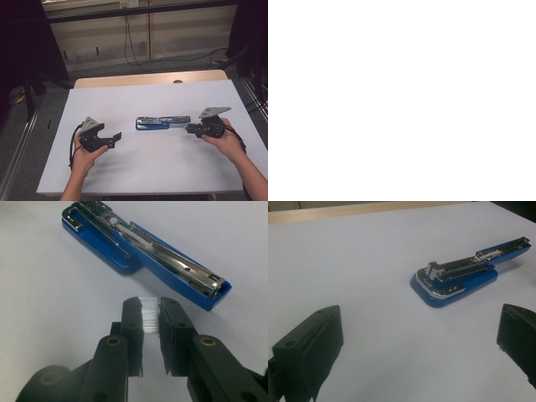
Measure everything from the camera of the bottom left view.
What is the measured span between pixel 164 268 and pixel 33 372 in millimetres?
129

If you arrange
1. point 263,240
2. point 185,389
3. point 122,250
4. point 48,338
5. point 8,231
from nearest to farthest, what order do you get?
point 185,389 → point 48,338 → point 122,250 → point 263,240 → point 8,231

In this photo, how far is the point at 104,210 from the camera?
19.3 cm

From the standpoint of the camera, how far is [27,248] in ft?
0.710

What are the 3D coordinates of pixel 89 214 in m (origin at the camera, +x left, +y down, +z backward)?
(0.048, -0.095, -0.199)

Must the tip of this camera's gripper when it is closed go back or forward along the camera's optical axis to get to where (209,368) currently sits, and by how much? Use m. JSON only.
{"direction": "back", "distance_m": 0.058}

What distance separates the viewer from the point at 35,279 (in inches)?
7.44

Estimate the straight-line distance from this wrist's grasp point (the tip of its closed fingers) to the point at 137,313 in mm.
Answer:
30

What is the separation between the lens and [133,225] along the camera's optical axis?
17.5 cm

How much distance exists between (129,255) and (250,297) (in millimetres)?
117

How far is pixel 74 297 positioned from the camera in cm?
17.3

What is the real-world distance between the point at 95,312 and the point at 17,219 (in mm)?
199

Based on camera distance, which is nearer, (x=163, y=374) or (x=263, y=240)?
(x=163, y=374)

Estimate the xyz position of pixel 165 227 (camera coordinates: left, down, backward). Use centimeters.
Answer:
(-3.8, -9.0, -22.1)

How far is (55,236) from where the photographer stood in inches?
8.85

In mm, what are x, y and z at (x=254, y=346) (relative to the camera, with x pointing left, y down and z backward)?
(-92, 34, -139)

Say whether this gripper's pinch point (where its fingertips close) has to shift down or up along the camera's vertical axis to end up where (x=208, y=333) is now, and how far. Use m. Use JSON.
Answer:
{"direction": "down", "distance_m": 0.020}

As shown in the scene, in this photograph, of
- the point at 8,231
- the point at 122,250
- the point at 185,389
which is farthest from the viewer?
the point at 8,231

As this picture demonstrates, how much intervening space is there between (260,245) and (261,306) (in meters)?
0.079

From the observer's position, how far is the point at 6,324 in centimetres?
16.2

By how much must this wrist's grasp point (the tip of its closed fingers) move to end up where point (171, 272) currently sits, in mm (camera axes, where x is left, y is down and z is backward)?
(-20, -29, -27)

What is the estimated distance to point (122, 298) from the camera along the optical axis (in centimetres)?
17.0

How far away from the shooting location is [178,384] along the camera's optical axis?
0.420 feet

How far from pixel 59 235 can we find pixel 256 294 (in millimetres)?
226

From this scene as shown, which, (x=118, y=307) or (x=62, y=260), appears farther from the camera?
(x=62, y=260)

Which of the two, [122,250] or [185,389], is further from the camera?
[122,250]

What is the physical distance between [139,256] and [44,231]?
5.86 inches
